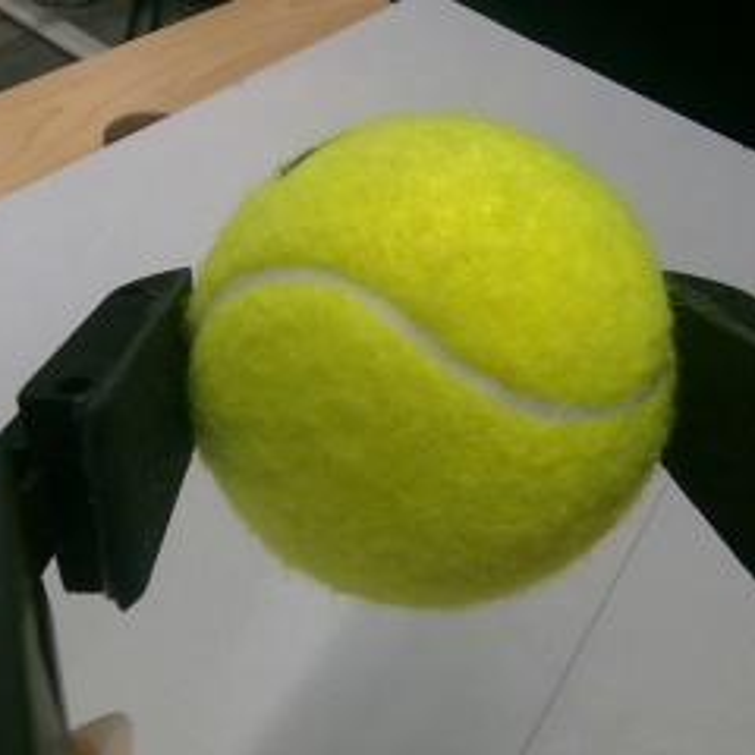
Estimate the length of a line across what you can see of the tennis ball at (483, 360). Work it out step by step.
Actual size ≈ 6.4 cm
Edge pixels: (193, 360), (671, 360)
Size in pixels = 671 - 193 = 478 px
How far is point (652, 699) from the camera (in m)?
0.214
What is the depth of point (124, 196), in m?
0.313
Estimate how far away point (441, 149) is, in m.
0.085
